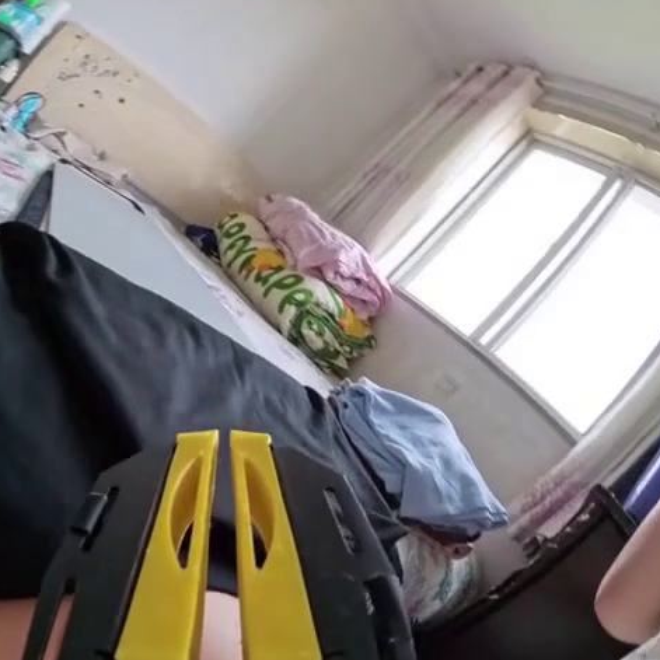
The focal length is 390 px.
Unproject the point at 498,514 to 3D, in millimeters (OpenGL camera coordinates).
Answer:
(519, -499, -1041)

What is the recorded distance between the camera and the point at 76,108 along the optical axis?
226.0cm

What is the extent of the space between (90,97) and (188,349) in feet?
9.331

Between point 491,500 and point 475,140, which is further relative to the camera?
point 475,140

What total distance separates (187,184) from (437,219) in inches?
80.93

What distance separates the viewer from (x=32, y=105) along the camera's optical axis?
1.702m

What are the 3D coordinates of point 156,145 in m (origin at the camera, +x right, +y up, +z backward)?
(-1.239, 1.511, -2.773)

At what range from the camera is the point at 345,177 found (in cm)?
377.2

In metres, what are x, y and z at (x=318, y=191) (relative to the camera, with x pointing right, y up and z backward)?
(-0.063, 1.372, -3.901)

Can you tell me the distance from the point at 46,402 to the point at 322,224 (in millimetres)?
2485

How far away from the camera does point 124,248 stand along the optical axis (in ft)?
3.077

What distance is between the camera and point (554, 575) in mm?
968

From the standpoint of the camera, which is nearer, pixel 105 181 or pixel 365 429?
pixel 365 429

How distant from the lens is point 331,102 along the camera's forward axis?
3533mm

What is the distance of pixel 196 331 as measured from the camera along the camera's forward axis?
0.645 metres

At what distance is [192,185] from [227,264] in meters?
0.941

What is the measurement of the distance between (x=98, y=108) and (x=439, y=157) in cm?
259.3

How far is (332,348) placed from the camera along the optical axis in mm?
2544

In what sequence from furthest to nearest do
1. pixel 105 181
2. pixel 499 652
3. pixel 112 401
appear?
1. pixel 105 181
2. pixel 499 652
3. pixel 112 401

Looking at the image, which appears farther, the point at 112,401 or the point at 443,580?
the point at 443,580

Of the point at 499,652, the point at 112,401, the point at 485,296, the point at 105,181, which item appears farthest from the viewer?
the point at 485,296

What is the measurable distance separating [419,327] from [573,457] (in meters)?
1.280

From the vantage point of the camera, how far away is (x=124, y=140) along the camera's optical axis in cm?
258.7
